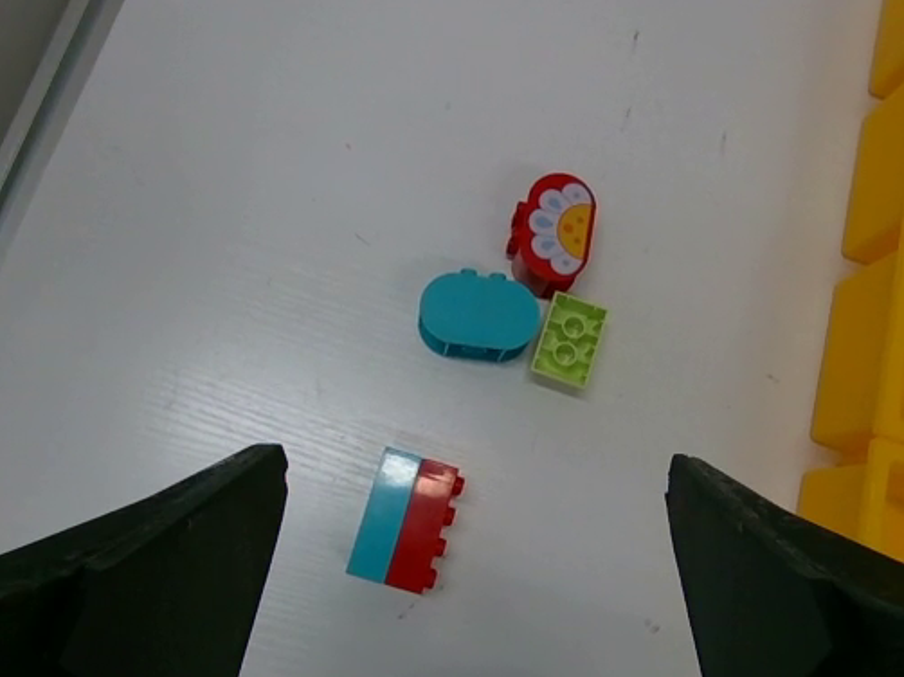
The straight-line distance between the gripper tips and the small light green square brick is 25.0 cm.
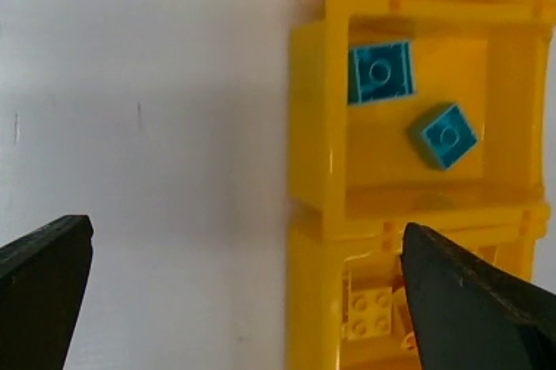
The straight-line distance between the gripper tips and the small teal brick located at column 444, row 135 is 25.3 cm.
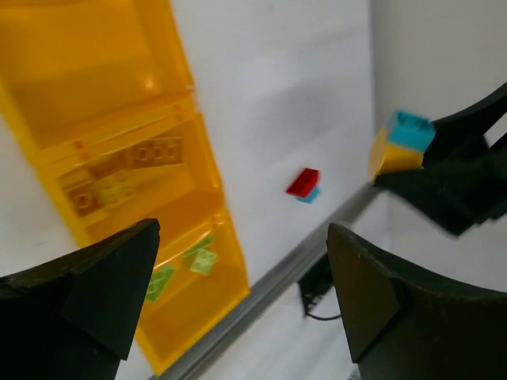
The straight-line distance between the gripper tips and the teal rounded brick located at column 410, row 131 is 18.6 cm.
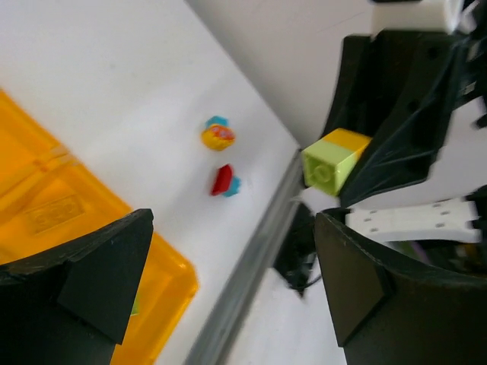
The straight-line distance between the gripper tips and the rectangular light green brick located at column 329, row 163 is 8.9 cm.
